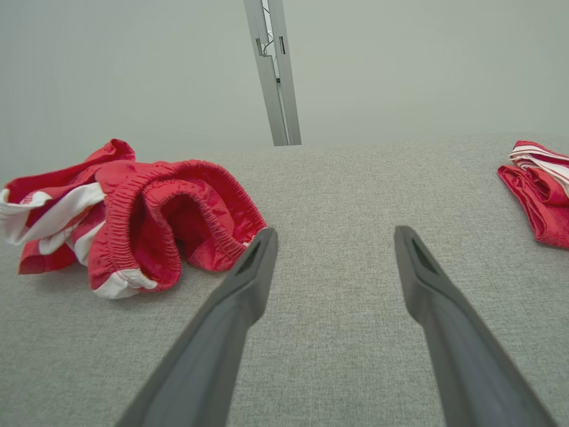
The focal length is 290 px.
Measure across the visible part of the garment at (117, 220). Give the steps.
True span: about 17.4 cm
Opposite edges: (23, 251), (238, 182)
Span in the image = sqrt((238 - 23)^2 + (251 - 182)^2) = 226 px
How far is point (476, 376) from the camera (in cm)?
6.0
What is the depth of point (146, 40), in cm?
65.8
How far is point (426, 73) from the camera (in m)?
0.665
